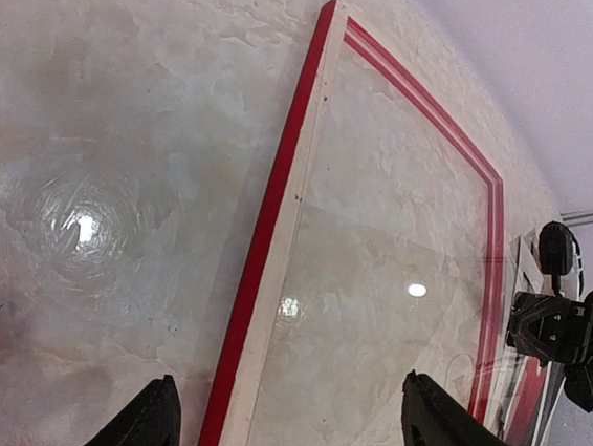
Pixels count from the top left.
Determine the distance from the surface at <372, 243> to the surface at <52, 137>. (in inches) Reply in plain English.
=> Just about 8.7 in.
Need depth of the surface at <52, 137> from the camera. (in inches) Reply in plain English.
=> 5.7 in from the camera.
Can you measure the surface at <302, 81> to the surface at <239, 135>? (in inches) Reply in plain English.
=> Estimated: 2.7 in.
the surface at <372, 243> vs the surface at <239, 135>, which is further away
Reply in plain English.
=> The surface at <372, 243>.
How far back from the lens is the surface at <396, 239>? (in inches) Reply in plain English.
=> Depth: 11.6 in.
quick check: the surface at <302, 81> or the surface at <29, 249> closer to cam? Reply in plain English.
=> I'd say the surface at <29, 249>.
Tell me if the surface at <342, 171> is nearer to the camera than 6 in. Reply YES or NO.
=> NO
